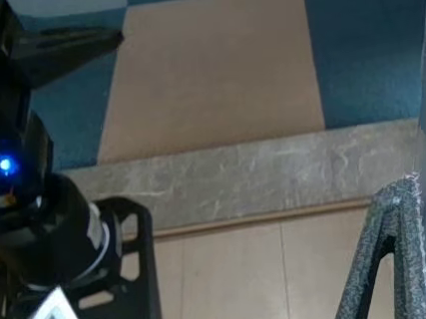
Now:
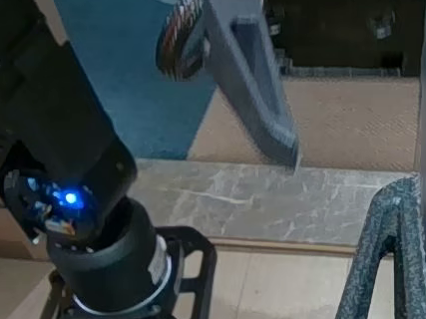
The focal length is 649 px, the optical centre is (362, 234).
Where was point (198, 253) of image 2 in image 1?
[132, 217]
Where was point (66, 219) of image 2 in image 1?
[5, 190]
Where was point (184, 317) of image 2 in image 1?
[132, 275]
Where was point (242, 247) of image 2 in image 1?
[174, 235]
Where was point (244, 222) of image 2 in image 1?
[170, 211]
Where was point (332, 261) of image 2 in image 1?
[264, 230]
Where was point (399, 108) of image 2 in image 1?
[296, 73]
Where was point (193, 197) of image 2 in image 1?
hidden
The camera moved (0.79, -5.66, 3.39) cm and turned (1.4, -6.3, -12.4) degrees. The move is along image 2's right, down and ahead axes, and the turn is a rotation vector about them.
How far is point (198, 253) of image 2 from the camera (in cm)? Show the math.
Match in image 1: (132, 217)
Lens distortion: small
Corrected for the turn = (132, 217) rotated by (-1.4, 6.3, 12.4) degrees = (216, 193)
Disparity in y = 193 - 253 = -60 px
Pixels from centre = 193 - 234 = -41 px
Depth = (focal length * move down - pixels from centre * move ahead) / disparity = (649 * (-5.66) - (-41) * 3.39) / (-60) = (-3673.34 - (-138.99)) / (-60) = -3534.35 / (-60) = 58.9 cm
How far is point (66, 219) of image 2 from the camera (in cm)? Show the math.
Match in image 1: (5, 190)
Lens distortion: small
Corrected for the turn = (5, 190) rotated by (-1.4, 6.3, 12.4) degrees = (108, 143)
Disparity in y = 143 - 219 = -76 px
Pixels from centre = 143 - 234 = -91 px
Depth = (focal length * move down - pixels from centre * move ahead) / disparity = (649 * (-5.66) - (-91) * 3.39) / (-76) = (-3673.34 - (-308.49)) / (-76) = -3364.85 / (-76) = 44.3 cm
